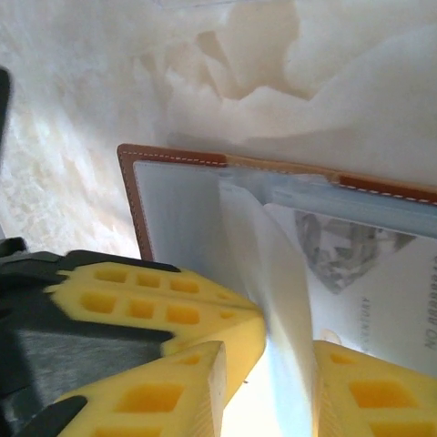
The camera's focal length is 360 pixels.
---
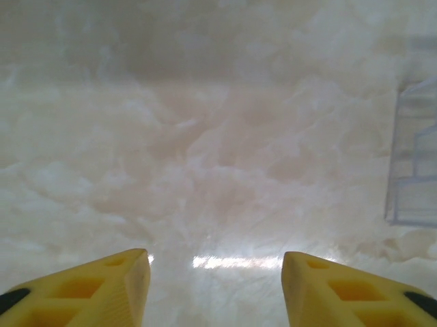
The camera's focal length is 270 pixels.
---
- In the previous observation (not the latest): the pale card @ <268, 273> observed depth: 119 mm.
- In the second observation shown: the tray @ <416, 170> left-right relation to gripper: Right.
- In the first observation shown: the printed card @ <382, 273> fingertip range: 37 mm.
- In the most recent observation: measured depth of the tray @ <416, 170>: 189 mm.
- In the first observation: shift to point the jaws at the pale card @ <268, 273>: 1 mm to the right, then 6 mm up.
